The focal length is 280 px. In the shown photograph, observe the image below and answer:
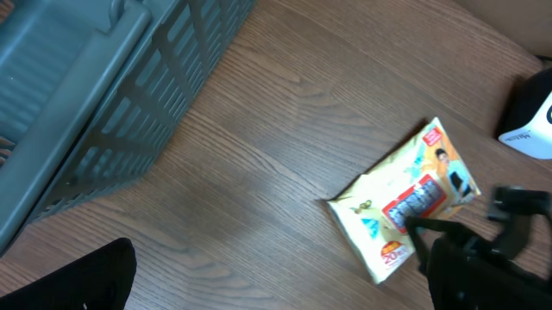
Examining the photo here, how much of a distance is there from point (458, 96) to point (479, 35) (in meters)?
0.111

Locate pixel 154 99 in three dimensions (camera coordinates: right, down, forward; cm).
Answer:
(-9.5, -4.4, 21.8)

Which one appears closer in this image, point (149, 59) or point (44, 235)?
point (149, 59)

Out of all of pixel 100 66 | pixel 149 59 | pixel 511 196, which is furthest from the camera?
pixel 511 196

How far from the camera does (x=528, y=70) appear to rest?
0.457m

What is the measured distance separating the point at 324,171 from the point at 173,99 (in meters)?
0.228

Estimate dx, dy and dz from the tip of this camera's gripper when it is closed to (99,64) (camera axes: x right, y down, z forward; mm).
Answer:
(-82, -77, 35)

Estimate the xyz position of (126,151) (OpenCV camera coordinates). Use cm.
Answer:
(-12.0, -0.4, 22.3)

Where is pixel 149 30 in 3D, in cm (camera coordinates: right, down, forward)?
(-6.7, -6.6, 14.5)

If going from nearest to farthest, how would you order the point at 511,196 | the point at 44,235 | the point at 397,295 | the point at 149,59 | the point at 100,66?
1. the point at 100,66
2. the point at 149,59
3. the point at 511,196
4. the point at 44,235
5. the point at 397,295

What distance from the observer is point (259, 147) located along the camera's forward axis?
1.293 ft

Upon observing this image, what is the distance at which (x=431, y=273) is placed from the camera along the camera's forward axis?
90 mm

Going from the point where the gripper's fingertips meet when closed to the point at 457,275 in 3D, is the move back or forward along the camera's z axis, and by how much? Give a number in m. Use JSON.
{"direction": "back", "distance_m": 0.019}

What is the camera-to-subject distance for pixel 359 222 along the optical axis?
38.3 cm

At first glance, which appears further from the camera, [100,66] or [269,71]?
[269,71]

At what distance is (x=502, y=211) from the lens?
282mm

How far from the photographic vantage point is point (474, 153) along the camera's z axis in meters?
0.433

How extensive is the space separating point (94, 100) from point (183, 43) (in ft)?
0.320

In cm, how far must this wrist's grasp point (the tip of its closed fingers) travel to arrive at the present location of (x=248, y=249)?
30.3

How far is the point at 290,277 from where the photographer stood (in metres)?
0.384

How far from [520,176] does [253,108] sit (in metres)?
0.434

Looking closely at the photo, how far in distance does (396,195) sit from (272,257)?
191 mm

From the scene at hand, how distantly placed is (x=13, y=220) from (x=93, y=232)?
0.911 feet

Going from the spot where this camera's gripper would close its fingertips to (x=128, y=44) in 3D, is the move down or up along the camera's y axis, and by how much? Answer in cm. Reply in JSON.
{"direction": "up", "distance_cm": 8.8}

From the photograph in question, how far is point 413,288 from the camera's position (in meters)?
0.404

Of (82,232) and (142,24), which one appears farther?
(82,232)

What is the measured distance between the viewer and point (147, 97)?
7.91 inches
